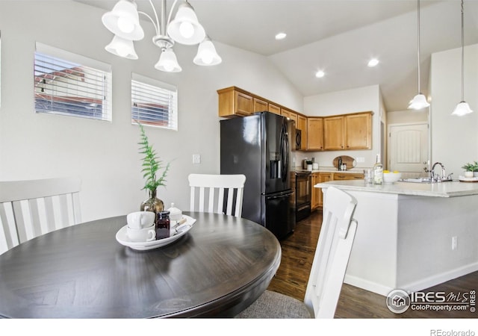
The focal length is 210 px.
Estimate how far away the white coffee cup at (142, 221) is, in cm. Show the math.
Endpoints: (126, 219), (154, 219)
Actual size ≈ 11.5 cm
Size in the image = 154 - 126 = 28 px
Depth = focal length * actual size / size in the image = 210 * 11.5 / 28 = 86.2 cm
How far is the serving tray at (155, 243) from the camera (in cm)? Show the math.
Endpoints: (115, 236), (196, 221)
Actual size ≈ 34.5 cm
Size in the image = sqrt((196 - 115)^2 + (236 - 221)^2) = 82 px
Depth = focal length * actual size / size in the image = 210 * 34.5 / 82 = 88.4 cm
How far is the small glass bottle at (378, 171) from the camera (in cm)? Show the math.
Endpoints: (378, 154), (378, 184)
Actual size ≈ 31.2 cm
Size in the image = 184 - 154 = 30 px
Depth = focal length * actual size / size in the image = 210 * 31.2 / 30 = 218.4 cm
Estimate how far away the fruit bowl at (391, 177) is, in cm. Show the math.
Endpoints: (383, 177), (401, 177)
Actual size ≈ 17.9 cm
Size in the image = 401 - 383 = 18 px
Depth = focal length * actual size / size in the image = 210 * 17.9 / 18 = 208.8 cm
